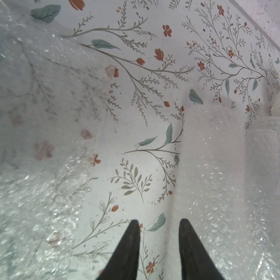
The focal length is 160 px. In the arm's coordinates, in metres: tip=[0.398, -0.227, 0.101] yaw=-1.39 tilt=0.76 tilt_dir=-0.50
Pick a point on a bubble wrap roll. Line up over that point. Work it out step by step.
Bubble wrap roll: pixel (210, 170)
Where the gripper would land: (119, 194)
Offset right in the image ≈ 0.093 m
Offset up in the image ≈ 0.024 m
Image right, in the arm's axes = (cos(yaw), sin(yaw)) = (cos(-1.39), sin(-1.39)) = (0.180, -0.984)
Image up, in the arm's axes = (-sin(yaw), cos(yaw)) = (0.984, 0.180)
Move = offset right × image right + offset up × image up = 0.093 × (0.180, -0.984) + 0.024 × (0.984, 0.180) = (0.040, -0.087) m
New position = tip + move = (0.398, -0.227) + (0.040, -0.087) = (0.438, -0.314) m
Distance to move = √(0.040² + (-0.087)²) = 0.096 m
Lined up to begin with (within 0.02 m)? 0.096 ≥ 0.02, so no
